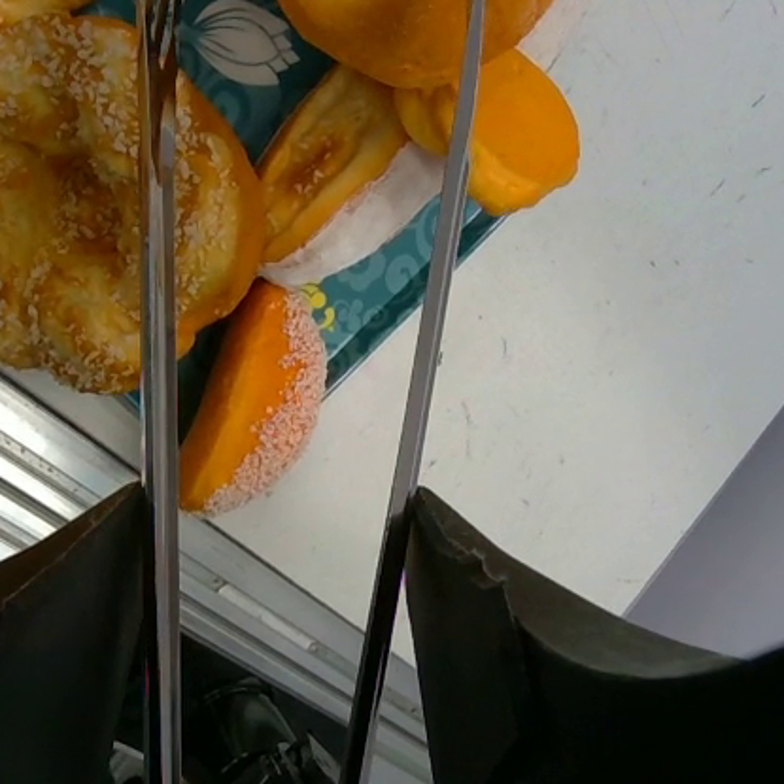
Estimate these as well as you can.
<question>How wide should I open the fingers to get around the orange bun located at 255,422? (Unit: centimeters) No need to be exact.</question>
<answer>~5 cm</answer>
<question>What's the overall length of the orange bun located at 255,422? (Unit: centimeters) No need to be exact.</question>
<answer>~10 cm</answer>
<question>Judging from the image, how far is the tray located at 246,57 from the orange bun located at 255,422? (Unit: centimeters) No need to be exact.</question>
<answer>~17 cm</answer>
